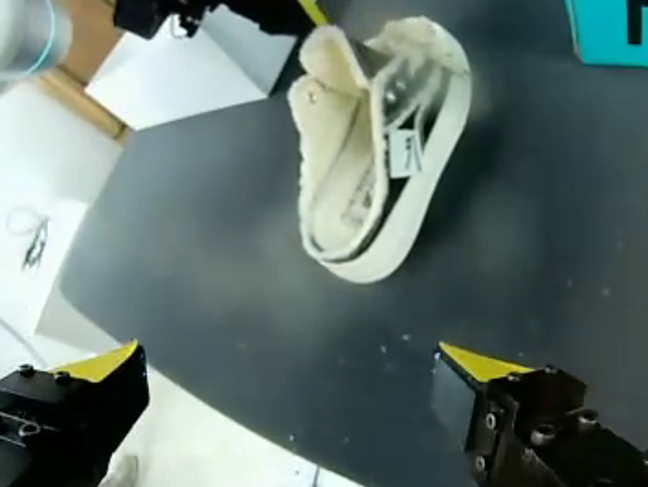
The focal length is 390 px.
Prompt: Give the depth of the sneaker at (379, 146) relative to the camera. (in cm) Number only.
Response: 25.2

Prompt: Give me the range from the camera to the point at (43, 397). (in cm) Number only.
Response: 5.9

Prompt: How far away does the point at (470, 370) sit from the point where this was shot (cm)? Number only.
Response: 9.3

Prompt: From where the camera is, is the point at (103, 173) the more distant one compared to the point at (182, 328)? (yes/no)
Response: Yes.

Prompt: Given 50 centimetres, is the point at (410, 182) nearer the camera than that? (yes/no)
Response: Yes.

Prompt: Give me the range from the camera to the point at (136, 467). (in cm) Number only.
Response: 129.1

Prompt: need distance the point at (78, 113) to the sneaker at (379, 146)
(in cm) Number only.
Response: 144.7

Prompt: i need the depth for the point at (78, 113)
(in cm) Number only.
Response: 122.0

